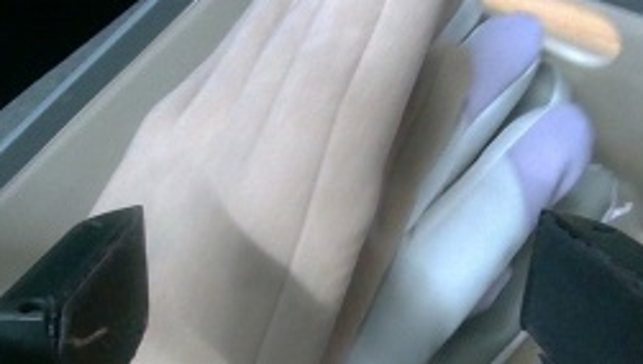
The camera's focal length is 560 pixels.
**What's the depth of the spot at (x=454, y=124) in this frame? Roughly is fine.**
6 in

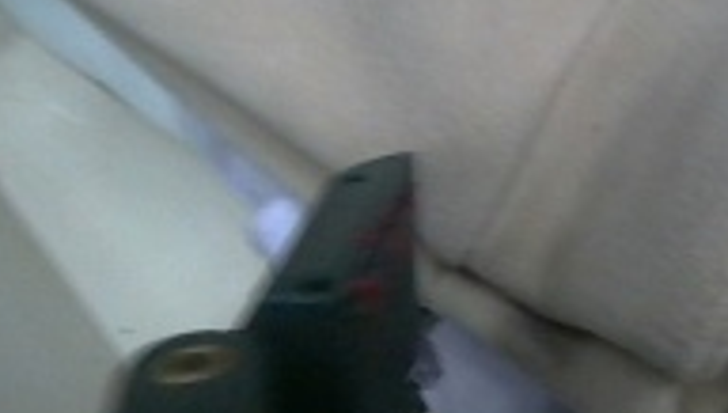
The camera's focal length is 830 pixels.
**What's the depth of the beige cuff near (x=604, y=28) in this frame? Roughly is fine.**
4 in

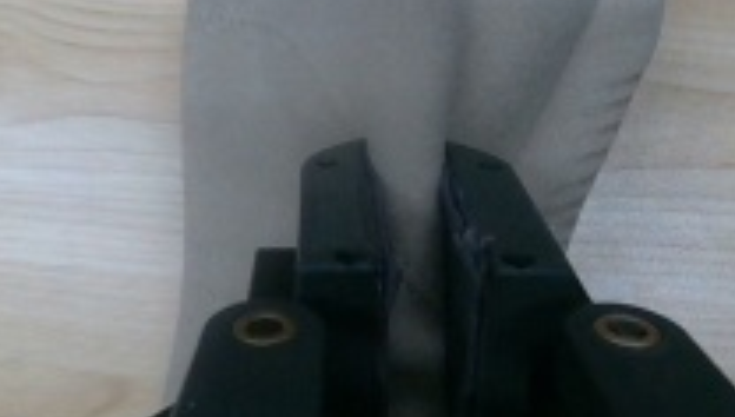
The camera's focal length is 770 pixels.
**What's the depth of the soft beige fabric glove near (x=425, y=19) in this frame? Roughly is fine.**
5 in

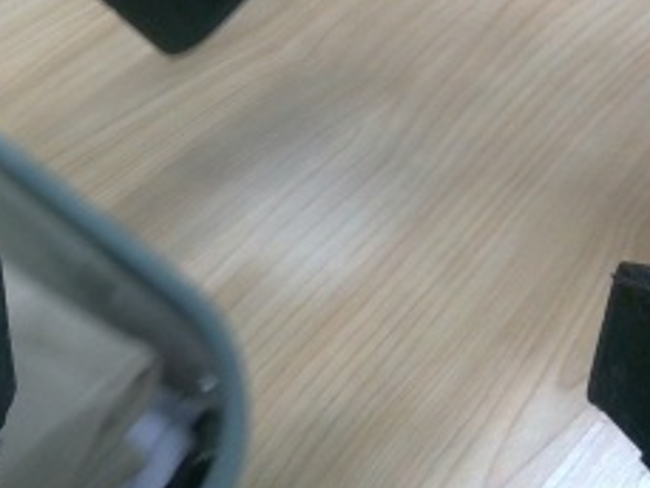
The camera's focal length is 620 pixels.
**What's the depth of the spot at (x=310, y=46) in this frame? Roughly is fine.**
12 in

